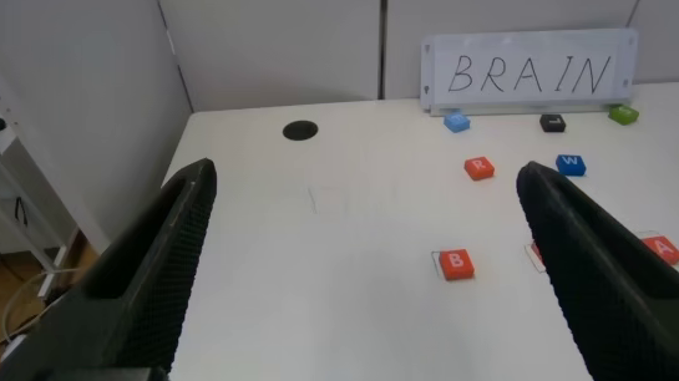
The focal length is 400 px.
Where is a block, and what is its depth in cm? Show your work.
Position in the image: (455, 259)
Edge pixels: (442, 266), (471, 263)
Size in pixels = sqrt((471 - 442)**2 + (266 - 263)**2) = 29 px
True size ~ 3.3 cm
Distance from the camera = focal length * true size / size in pixels = 400 * 3.3 / 29 = 45.5 cm
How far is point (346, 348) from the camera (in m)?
0.387
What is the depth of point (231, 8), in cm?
64.0
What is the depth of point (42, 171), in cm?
45.1
